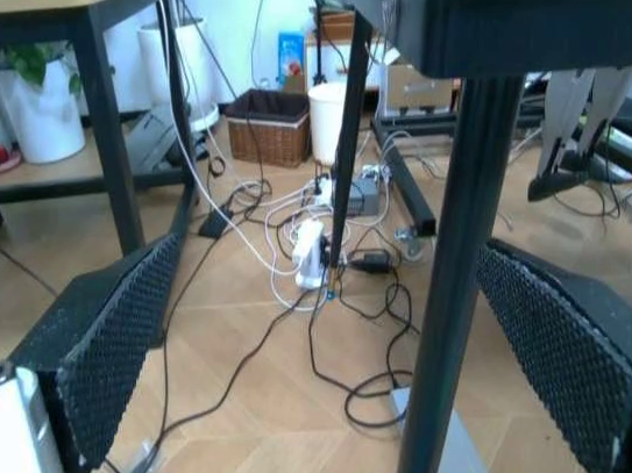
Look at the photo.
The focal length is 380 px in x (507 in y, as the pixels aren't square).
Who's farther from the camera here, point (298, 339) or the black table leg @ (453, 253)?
point (298, 339)
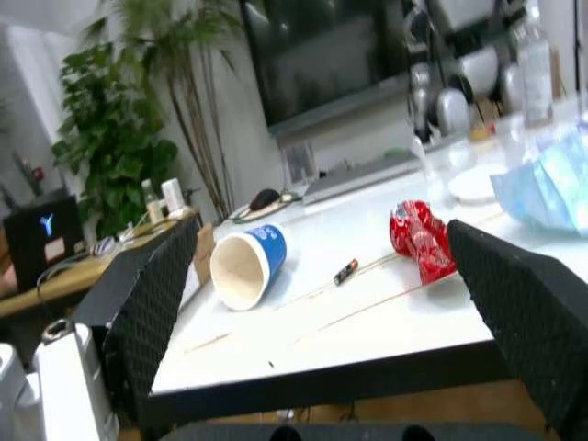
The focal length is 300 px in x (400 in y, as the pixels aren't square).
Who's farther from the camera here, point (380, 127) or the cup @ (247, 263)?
point (380, 127)
